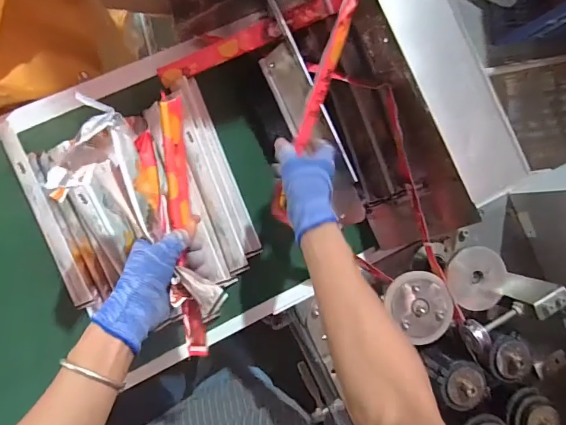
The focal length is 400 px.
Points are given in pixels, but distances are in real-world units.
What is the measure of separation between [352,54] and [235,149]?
21.8 centimetres

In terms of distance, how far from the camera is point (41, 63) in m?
0.624

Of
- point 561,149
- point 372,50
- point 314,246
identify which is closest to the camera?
point 314,246

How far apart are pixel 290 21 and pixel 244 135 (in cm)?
17.2

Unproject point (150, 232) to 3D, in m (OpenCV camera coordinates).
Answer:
(-0.138, 0.021, 0.420)

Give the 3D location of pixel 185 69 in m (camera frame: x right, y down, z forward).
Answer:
(-0.139, -0.204, 0.575)

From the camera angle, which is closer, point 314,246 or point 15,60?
point 314,246

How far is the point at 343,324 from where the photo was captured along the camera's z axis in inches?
14.92

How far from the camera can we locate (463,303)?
0.544 metres

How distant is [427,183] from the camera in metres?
0.587

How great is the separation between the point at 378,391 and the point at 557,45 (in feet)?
5.230

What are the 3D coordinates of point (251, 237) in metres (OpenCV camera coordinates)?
(-0.048, 0.037, 0.606)

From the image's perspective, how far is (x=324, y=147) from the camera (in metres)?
0.506

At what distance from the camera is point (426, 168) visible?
0.579 meters

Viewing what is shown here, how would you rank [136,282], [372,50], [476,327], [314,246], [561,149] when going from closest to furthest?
[136,282] → [314,246] → [476,327] → [372,50] → [561,149]

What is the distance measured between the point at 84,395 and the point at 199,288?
0.431 ft

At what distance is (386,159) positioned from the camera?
0.587 m

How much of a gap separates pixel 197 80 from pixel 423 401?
1.672 ft

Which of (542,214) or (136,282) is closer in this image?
(136,282)

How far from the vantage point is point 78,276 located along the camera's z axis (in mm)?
565

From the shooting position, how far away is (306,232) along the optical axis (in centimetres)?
42.8

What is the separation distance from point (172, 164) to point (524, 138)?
1467mm

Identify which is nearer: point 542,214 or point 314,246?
point 314,246
